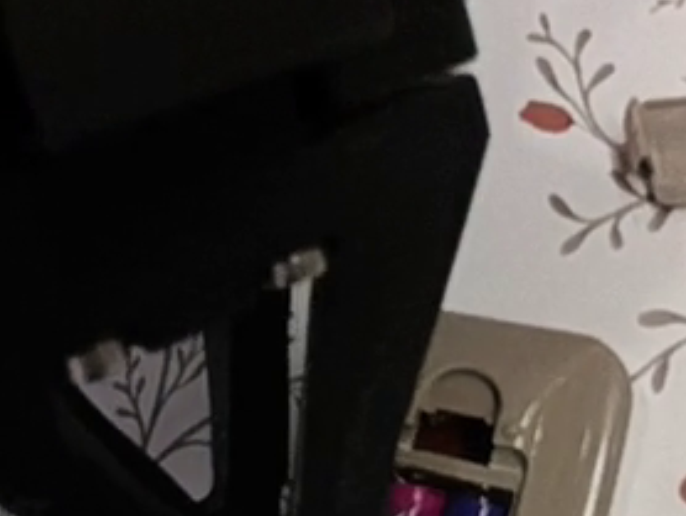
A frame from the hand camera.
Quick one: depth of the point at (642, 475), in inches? 5.1
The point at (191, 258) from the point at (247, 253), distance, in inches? 0.2
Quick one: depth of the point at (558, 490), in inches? 4.5
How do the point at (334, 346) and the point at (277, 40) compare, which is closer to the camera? point at (277, 40)
